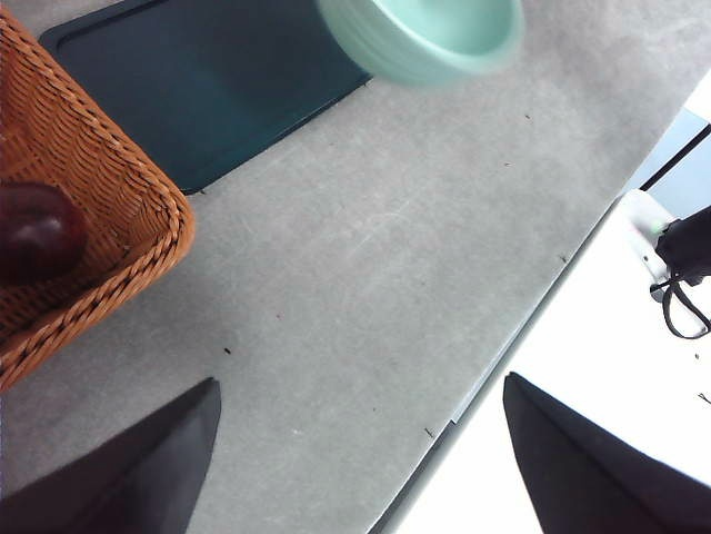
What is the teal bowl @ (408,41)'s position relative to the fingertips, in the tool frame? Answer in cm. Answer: Right: 2.4cm, then up: 9.0cm, then forward: 20.2cm
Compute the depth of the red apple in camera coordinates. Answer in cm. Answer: Roughly 28.2cm
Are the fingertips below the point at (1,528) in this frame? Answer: No
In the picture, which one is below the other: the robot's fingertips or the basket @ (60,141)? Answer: The robot's fingertips
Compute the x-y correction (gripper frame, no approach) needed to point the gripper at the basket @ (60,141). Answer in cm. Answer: Left: 19.6cm, then up: 3.3cm
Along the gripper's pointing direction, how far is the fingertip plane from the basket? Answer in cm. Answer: Roughly 22.8cm
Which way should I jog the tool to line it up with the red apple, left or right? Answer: Left
